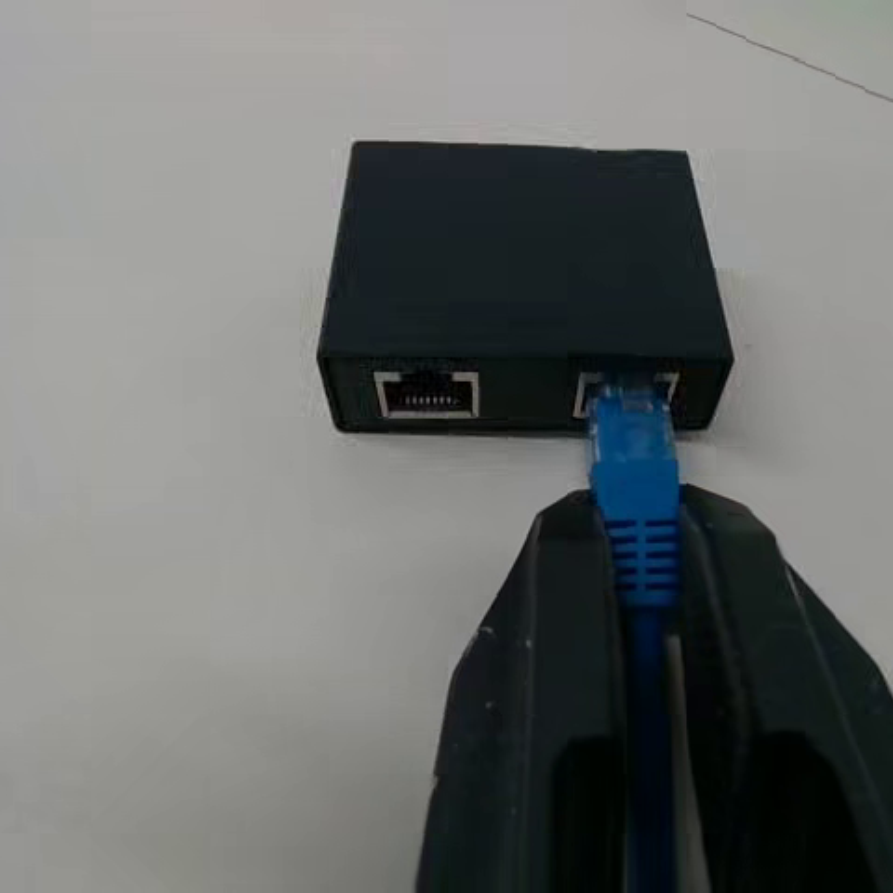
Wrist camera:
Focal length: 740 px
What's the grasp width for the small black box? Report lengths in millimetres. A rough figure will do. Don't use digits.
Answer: fifty-eight millimetres
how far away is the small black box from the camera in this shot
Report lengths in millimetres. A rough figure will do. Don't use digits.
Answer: one hundred ten millimetres
